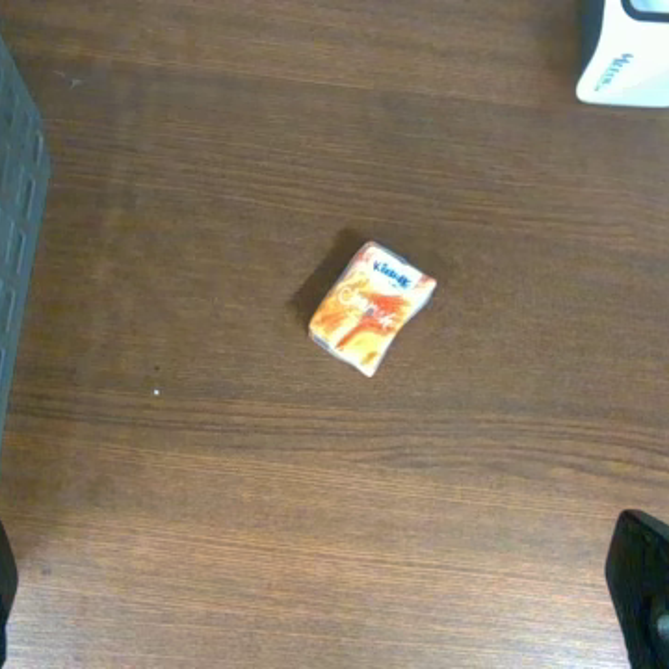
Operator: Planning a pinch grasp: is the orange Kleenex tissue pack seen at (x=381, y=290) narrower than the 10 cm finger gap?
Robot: Yes
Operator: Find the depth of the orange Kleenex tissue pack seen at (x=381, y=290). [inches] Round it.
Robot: About 16 in
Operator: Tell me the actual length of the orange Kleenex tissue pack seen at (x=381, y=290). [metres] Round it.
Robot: About 0.08 m
